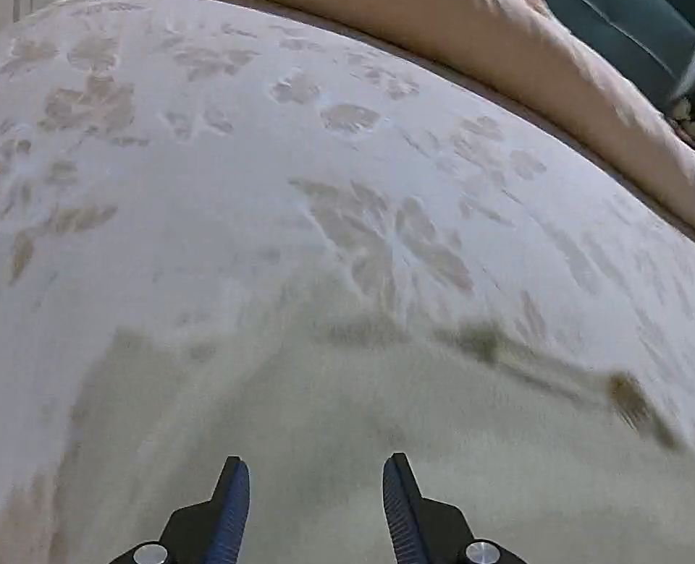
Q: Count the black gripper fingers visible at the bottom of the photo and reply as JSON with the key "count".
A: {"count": 2}
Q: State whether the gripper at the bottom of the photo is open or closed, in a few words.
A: It is open
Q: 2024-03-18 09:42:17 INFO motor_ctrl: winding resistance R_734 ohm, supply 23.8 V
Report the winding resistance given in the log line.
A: R_734 ohm
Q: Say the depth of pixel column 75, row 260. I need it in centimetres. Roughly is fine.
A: The camera is 22 centimeters from pixel column 75, row 260.
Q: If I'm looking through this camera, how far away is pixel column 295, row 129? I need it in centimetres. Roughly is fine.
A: I'd say 37 centimeters.
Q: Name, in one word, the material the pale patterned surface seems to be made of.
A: Fabric
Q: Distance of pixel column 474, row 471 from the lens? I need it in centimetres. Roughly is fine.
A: About 23 centimeters from the camera.
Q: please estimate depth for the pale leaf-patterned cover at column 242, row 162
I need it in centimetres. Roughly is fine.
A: 32 centimeters, roughly.
